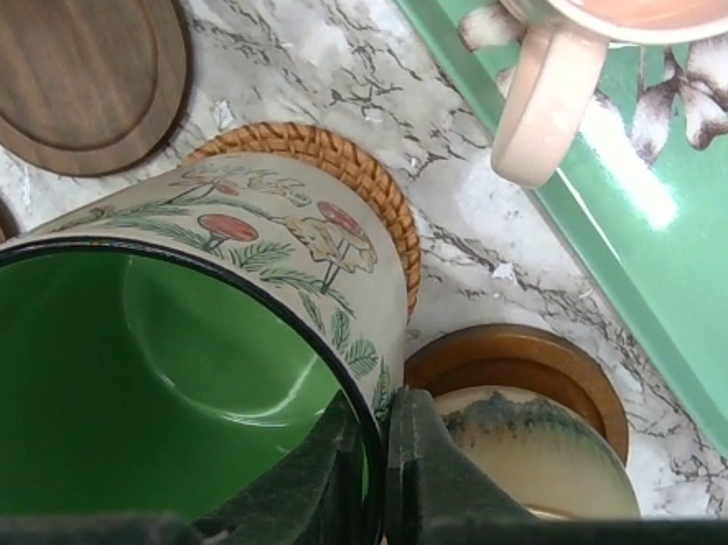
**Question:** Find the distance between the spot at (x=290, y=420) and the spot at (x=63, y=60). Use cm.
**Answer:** 15.5

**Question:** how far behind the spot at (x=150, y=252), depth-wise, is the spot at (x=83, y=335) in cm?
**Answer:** 6.6

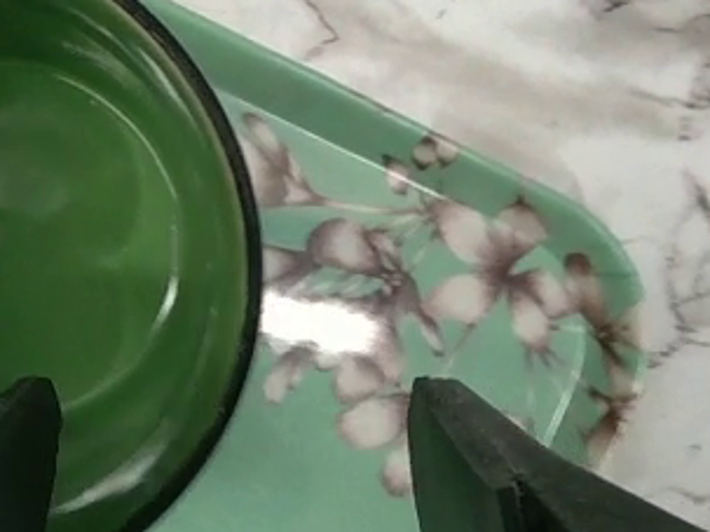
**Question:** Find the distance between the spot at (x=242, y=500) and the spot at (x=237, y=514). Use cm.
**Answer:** 0.4

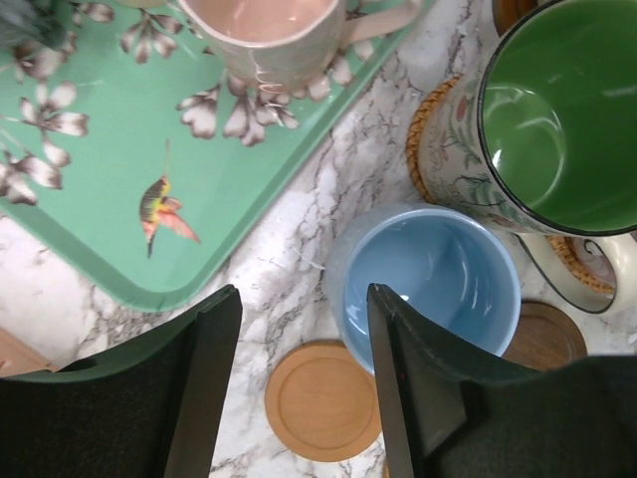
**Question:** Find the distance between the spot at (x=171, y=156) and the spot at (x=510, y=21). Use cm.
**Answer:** 25.0

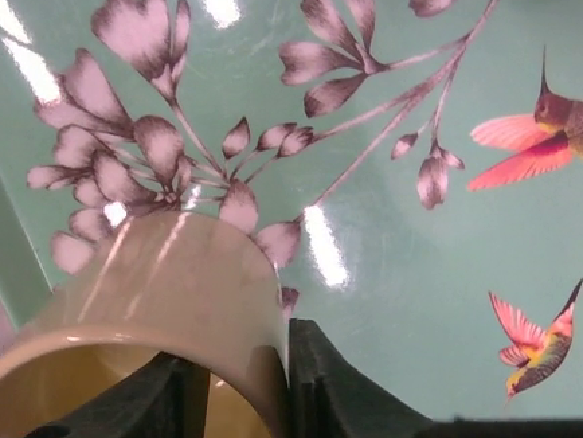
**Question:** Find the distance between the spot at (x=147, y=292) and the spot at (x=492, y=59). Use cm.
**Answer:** 14.3

